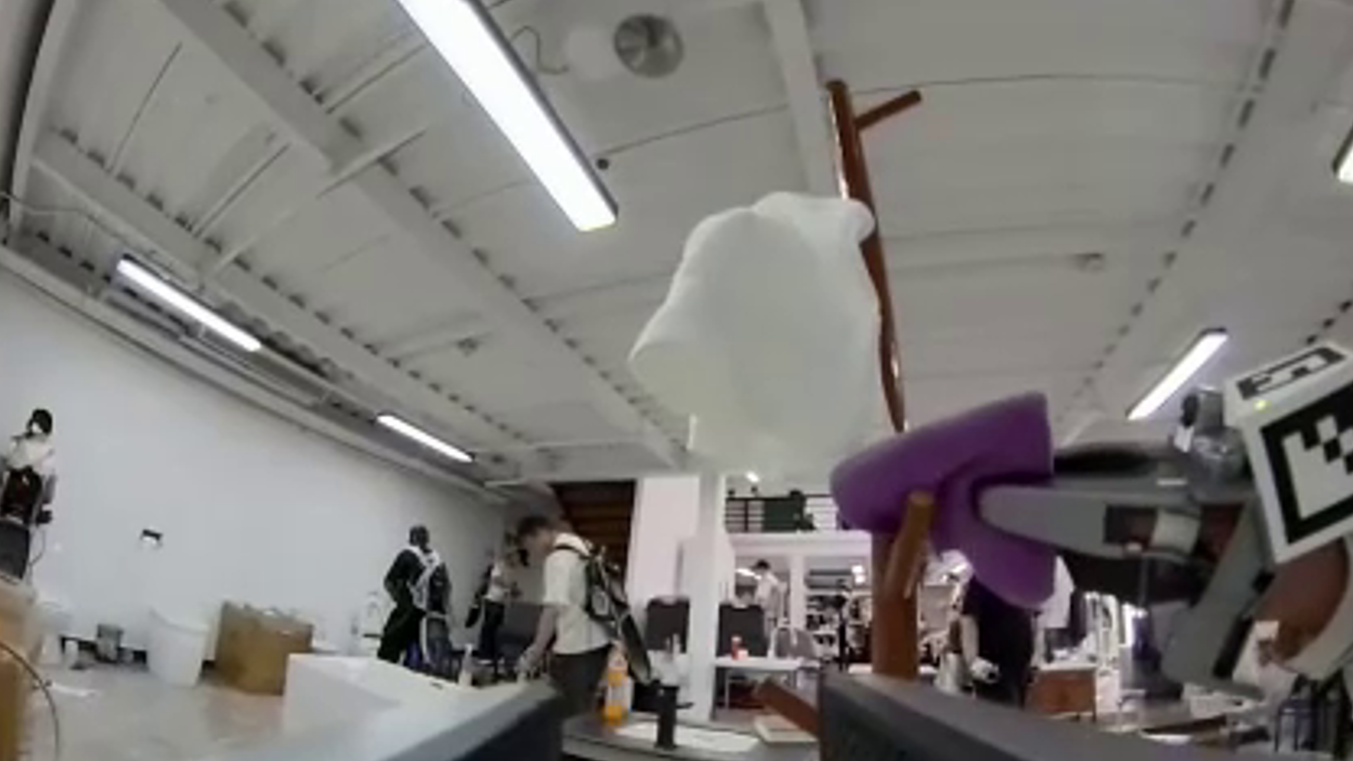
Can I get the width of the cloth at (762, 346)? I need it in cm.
17.3 cm
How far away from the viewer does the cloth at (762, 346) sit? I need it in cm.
33.7 cm
